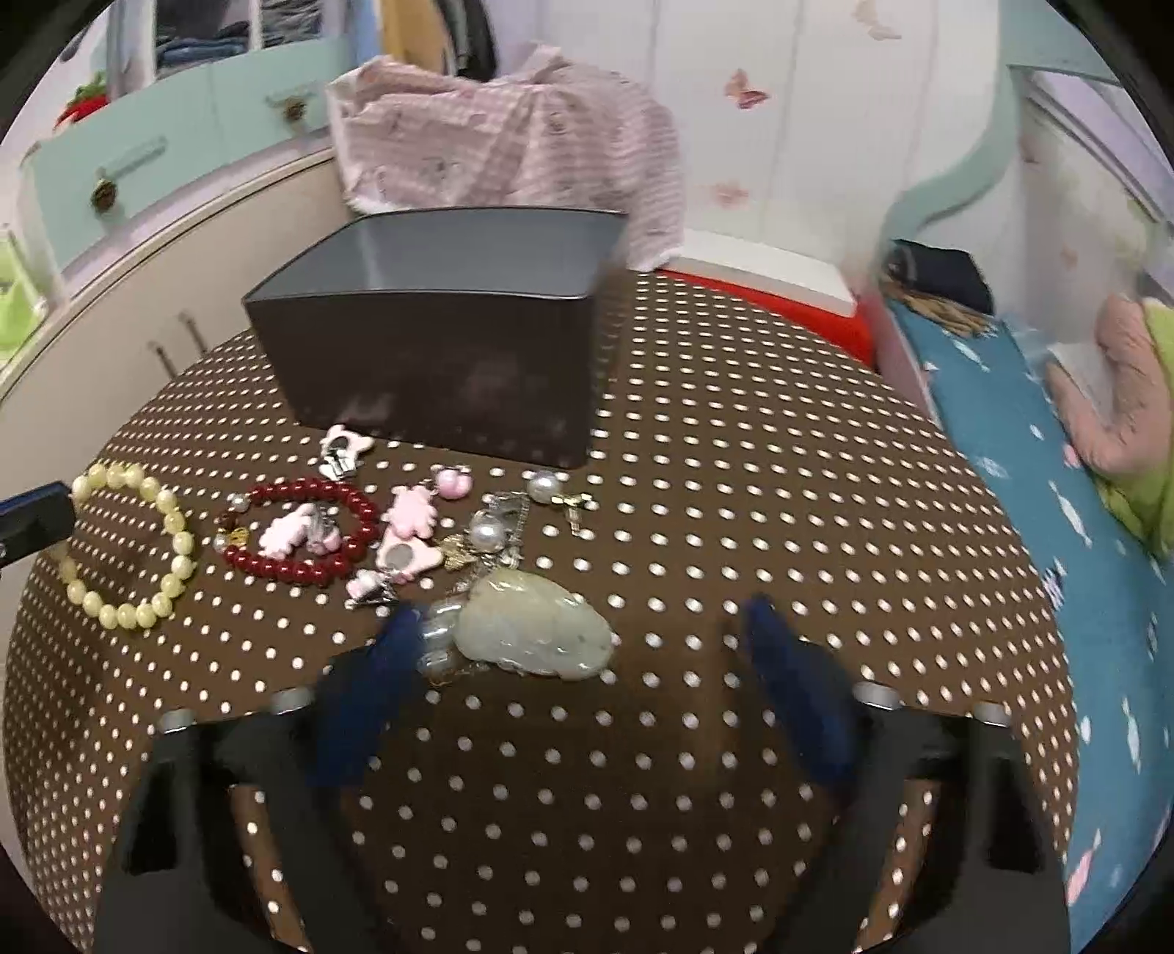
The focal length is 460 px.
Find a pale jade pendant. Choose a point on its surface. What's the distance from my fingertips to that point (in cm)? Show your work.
Where the fingertips would meet: at (582, 614), depth: about 12.9 cm
Pale jade pendant: at (519, 621), depth: about 12.1 cm
Ahead = object depth - fingertip depth = 12.1 - 12.9 = -0.8 cm
Right of the fingertips: about -1.7 cm
Down from the fingertips: about 0.0 cm
Straight-line distance = sqrt(ahead^2 + right^2 + down^2) = sqrt((-0.8)^2 + (-1.7)^2 + 0.0^2) = 1.9 cm
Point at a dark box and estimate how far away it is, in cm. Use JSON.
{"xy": [458, 329], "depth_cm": 12.9}
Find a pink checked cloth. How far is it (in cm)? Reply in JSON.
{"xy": [564, 133], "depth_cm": 58.8}
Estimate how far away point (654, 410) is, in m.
0.189
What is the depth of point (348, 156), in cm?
62.6
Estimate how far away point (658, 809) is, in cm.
9.5
